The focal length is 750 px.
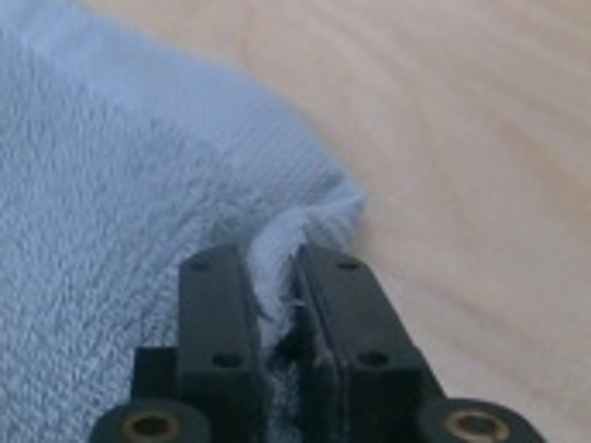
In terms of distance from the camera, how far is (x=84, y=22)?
15.5cm

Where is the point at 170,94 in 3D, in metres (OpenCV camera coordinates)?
(-0.023, -0.023, 0.133)

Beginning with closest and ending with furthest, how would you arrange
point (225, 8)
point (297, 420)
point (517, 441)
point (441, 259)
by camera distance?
point (517, 441)
point (297, 420)
point (441, 259)
point (225, 8)

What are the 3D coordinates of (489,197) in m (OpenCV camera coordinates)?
(0.033, -0.004, 0.135)

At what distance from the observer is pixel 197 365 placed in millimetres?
74

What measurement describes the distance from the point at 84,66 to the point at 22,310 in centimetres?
5.6

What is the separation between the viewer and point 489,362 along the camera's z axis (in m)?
0.120

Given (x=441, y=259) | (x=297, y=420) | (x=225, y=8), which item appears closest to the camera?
(x=297, y=420)

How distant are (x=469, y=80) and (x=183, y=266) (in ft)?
0.257

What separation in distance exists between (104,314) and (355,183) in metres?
0.051

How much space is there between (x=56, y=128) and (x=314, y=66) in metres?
0.052

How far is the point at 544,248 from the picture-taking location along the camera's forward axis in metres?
0.130

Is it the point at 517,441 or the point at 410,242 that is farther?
the point at 410,242

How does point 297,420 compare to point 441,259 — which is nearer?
point 297,420

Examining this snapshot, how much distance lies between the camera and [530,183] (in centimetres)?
13.6

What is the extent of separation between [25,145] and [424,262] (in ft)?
0.239

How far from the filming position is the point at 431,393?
0.078 metres

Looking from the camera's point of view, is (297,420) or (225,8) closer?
(297,420)

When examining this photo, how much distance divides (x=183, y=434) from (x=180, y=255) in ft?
0.151

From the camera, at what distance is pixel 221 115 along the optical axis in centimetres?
12.8

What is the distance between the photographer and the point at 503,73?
0.149 metres

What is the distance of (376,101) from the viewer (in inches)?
5.78

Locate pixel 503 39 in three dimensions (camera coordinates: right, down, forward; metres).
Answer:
(0.040, -0.035, 0.154)
